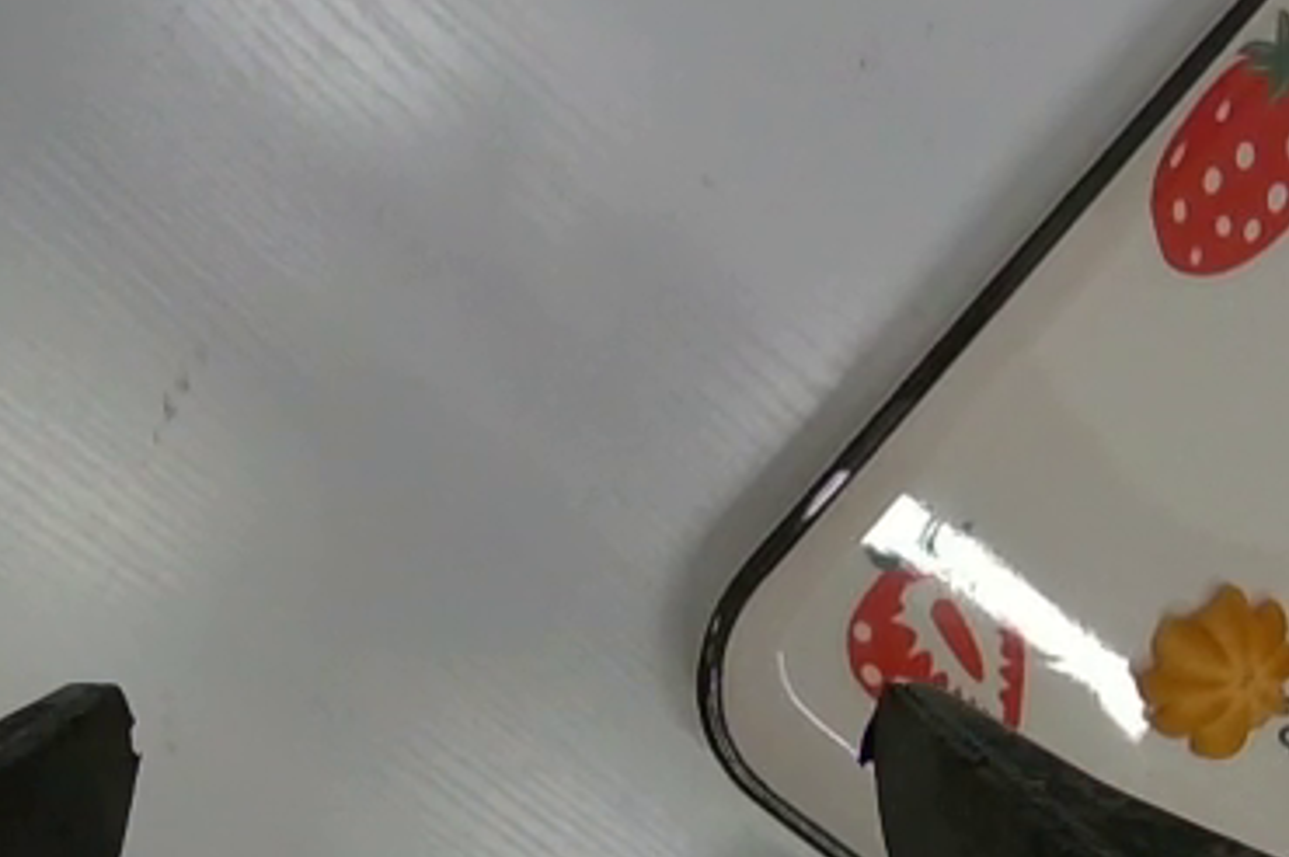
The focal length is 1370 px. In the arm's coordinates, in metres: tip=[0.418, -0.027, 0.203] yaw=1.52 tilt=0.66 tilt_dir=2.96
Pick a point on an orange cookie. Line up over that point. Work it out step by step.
Orange cookie: pixel (1214, 684)
Where the gripper would land: (454, 449)
Error right in the picture ≈ 0.198 m
Error up in the picture ≈ -0.066 m
Picture right, in the arm's axes = (cos(yaw), sin(yaw)) = (cos(1.52), sin(1.52)) = (0.051, 0.999)
Picture up, in the arm's axes = (-sin(yaw), cos(yaw)) = (-0.999, 0.051)
Move = error right * picture right + error up * picture up = 0.198 * (0.051, 0.999) + (-0.066) * (-0.999, 0.051) = (0.076, 0.194) m
New position = tip + move = (0.418, -0.027) + (0.076, 0.194) = (0.494, 0.167) m
Distance to move = sqrt(0.076^2 + 0.194^2) = 0.208 m
Lined up before moving (within 0.02 m)? 0.208 >= 0.02, so no
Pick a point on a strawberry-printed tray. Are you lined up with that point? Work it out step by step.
Strawberry-printed tray: pixel (1259, 499)
Where the gripper would land: (454, 449)
Error right in the picture ≈ 0.205 m
Error up in the picture ≈ -0.017 m
Picture right, in the arm's axes = (cos(yaw), sin(yaw)) = (cos(1.52), sin(1.52)) = (0.051, 0.999)
Picture up, in the arm's axes = (-sin(yaw), cos(yaw)) = (-0.999, 0.051)
Move = error right * picture right + error up * picture up = 0.205 * (0.051, 0.999) + (-0.017) * (-0.999, 0.051) = (0.027, 0.204) m
New position = tip + move = (0.418, -0.027) + (0.027, 0.204) = (0.445, 0.177) m
Distance to move = sqrt(0.027^2 + 0.204^2) = 0.206 m
Lined up (within 0.02 m)? 0.206 >= 0.02, so no
